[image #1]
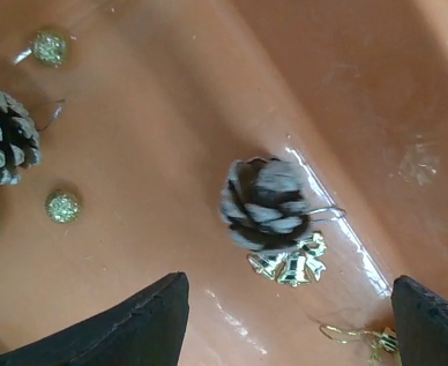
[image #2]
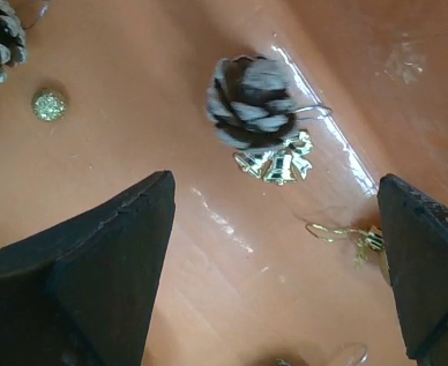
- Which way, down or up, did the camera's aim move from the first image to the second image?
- Down
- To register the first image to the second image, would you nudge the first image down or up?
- Up
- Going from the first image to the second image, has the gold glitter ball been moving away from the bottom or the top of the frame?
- The bottom
